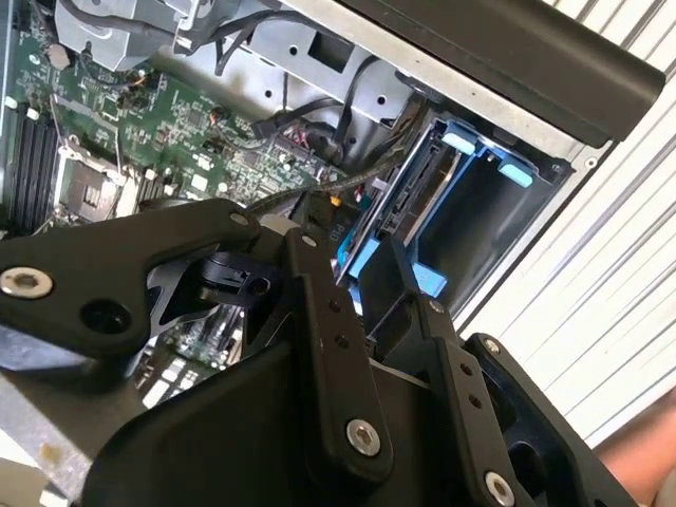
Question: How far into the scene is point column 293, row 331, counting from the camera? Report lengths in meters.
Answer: Around 0.092 meters

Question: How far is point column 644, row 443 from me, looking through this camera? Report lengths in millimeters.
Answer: Around 514 millimeters

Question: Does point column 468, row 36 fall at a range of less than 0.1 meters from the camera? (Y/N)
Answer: N

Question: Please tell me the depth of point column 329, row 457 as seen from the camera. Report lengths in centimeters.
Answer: Around 5.9 centimeters

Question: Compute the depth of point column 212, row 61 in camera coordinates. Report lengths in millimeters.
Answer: Around 348 millimeters

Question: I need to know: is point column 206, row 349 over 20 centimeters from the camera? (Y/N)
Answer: Y

